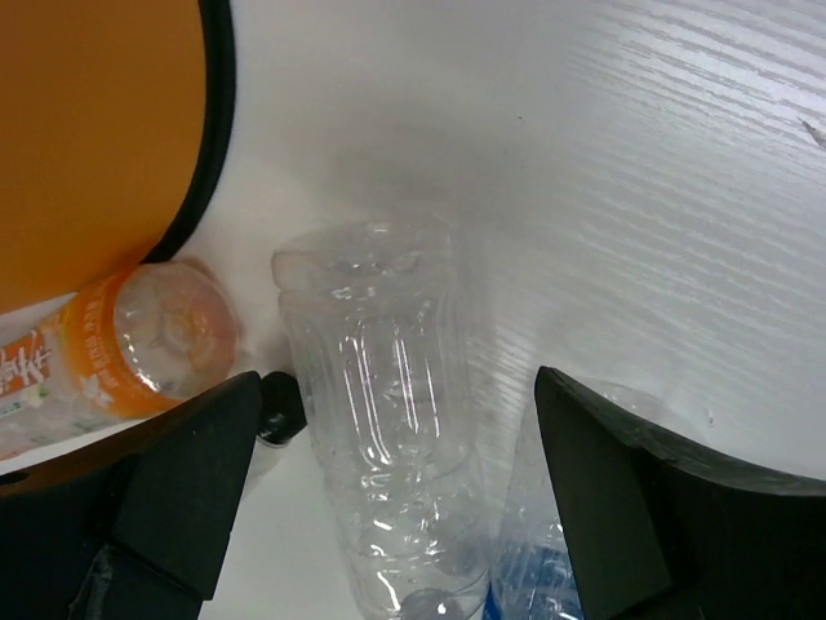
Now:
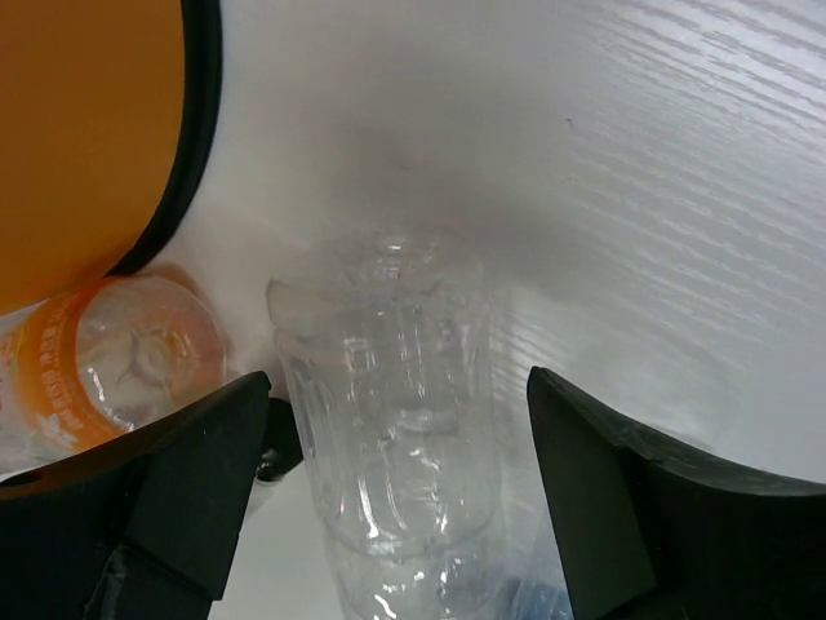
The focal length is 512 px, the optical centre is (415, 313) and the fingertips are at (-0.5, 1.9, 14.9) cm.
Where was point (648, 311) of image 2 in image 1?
[597, 278]
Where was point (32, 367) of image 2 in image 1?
[77, 335]
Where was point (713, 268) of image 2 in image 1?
[649, 237]
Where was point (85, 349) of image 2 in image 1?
[121, 320]
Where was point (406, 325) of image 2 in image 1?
[388, 294]
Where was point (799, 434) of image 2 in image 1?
[738, 387]
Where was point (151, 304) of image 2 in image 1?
[175, 286]
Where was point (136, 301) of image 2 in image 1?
[162, 283]
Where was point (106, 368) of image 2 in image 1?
[138, 336]
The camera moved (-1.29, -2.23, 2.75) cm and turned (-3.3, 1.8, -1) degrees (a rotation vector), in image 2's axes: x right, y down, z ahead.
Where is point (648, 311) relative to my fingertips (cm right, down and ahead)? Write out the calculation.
Same point in image 1: (597, 278)
Lens distortion: small
Corrected for the turn = (597, 278) rotated by (3.3, -1.8, 1) degrees = (581, 252)
Parallax in x = 581 - 648 = -67 px
Pixels from centre = 581 - 415 = 166 px
Depth = (focal length * move right - pixels from centre * move ahead) / parallax = (512 * (-1.29) - 166 * 2.75) / (-67) = (-660.48 - 456.5) / (-67) = -1116.98 / (-67) = 16.7 cm
Right of the camera = (x - centre x) * depth / focal length = (648 - 415) * 16.7 / 512 = 7.6 cm
Down from the camera = (y - centre y) * depth / focal length = (311 - 313) * 16.7 / 512 = -0.1 cm
From the fingertips = (right, down, depth) - fingertips = (7.6, -0.1, 16.7) - (-0.5, 1.9, 14.9) = (8.1, -2.0, 1.8) cm
Between the fingers? no
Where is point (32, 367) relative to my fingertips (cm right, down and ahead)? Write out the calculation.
Same point in image 1: (77, 335)
Lens distortion: small
Corrected for the turn = (77, 335) rotated by (3.3, -1.8, 1) degrees = (53, 299)
Parallax in y = 299 - 367 = -68 px
Pixels from centre = 299 - 313 = -14 px
Depth = (focal length * move down - pixels from centre * move ahead) / parallax = (512 * (-2.23) - (-14) * 2.75) / (-68) = (-1141.76 - (-38.5)) / (-68) = -1103.26 / (-68) = 16.2 cm
Right of the camera: about -12.3 cm
Down from the camera: about 1.7 cm
From the fingertips = (right, down, depth) - fingertips = (-12.3, 1.7, 16.2) - (-0.5, 1.9, 14.9) = (-11.8, -0.2, 1.3) cm
Between the fingers? no
